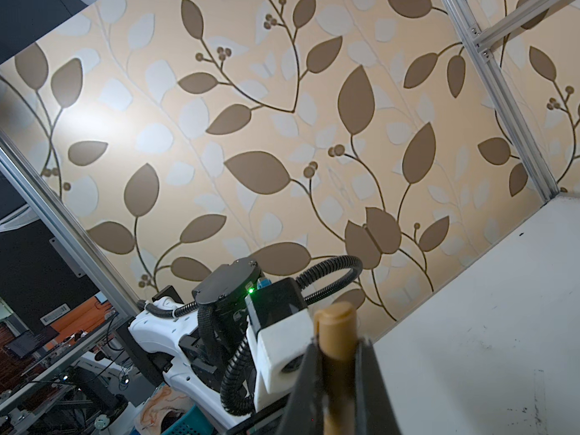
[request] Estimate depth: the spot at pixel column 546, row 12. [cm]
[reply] about 44.0 centimeters
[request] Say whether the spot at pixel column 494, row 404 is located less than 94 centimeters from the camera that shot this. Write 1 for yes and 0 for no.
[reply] 1
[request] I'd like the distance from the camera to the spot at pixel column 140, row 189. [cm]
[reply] about 71.1 centimeters
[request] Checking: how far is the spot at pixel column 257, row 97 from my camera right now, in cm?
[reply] about 67.0 centimeters
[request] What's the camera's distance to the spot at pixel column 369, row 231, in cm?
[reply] about 70.9 centimeters
